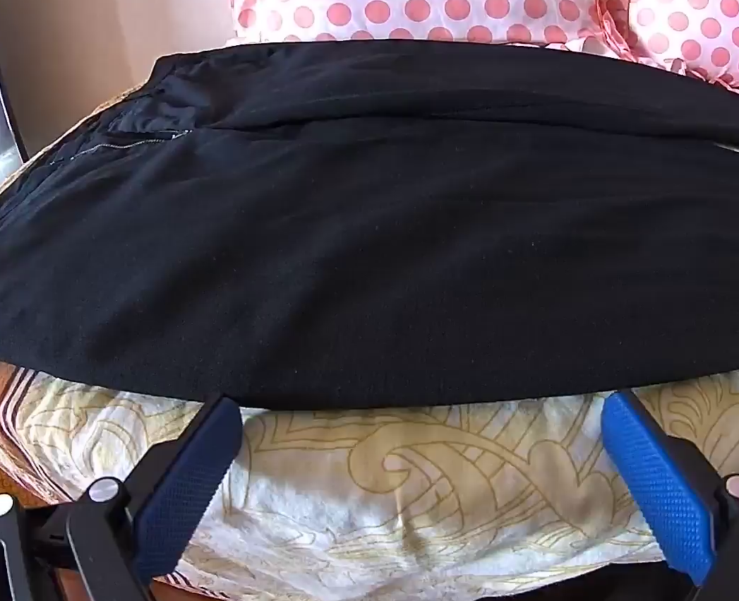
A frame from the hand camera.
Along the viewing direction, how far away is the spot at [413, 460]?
The depth is 10.6 centimeters.
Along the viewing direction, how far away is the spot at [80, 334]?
The depth is 14.0 centimeters.
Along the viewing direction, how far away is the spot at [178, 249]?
The depth is 17.2 centimeters.
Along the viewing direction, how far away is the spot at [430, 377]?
The depth is 11.8 centimeters.
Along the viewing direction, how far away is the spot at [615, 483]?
The depth is 9.5 centimeters.
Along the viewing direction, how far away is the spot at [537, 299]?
The depth is 13.8 centimeters.
